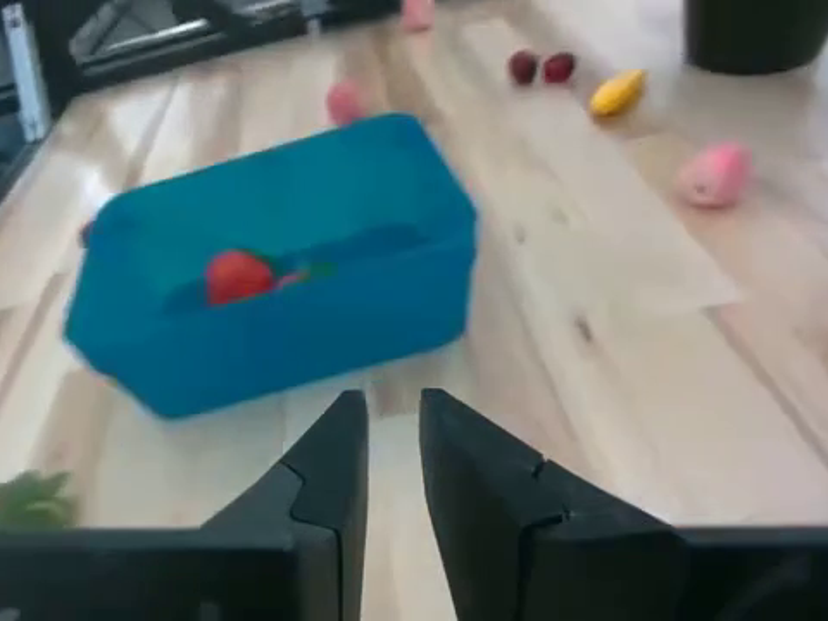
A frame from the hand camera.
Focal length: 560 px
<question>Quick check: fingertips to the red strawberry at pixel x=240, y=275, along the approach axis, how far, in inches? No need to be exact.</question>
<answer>Around 8 in forward.</answer>
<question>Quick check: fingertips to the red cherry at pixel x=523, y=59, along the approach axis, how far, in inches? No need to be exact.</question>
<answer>Around 15 in forward.</answer>
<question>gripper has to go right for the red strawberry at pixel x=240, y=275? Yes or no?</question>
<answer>no</answer>
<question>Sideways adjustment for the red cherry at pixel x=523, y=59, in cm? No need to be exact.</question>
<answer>Best guess: 13 cm right.</answer>
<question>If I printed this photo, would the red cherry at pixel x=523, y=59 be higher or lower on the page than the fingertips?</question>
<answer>In the photo, the red cherry at pixel x=523, y=59 appears higher than the fingertips.</answer>
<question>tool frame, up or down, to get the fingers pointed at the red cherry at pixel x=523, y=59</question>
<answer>The gripper should go up.</answer>
